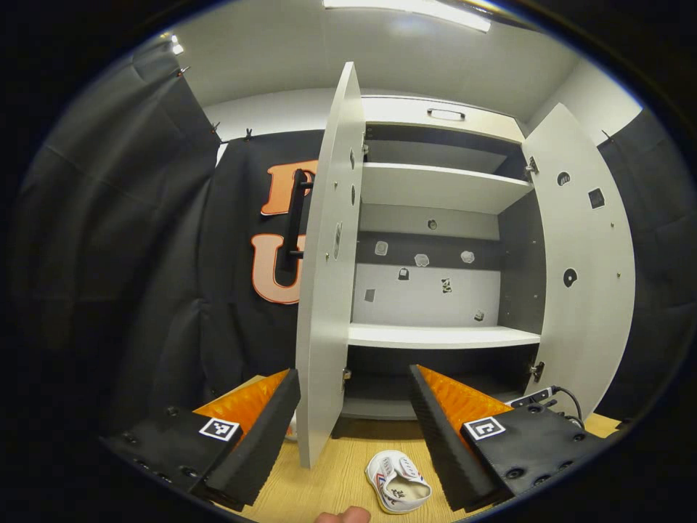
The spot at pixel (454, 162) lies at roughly 24.8in from the camera.
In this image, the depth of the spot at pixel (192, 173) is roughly 32.6in.
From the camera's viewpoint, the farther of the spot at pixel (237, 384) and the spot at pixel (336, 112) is the spot at pixel (237, 384).
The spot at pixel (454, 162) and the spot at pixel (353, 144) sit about 17.9in from each other.
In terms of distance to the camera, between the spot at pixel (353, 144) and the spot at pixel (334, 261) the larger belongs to the spot at pixel (353, 144).
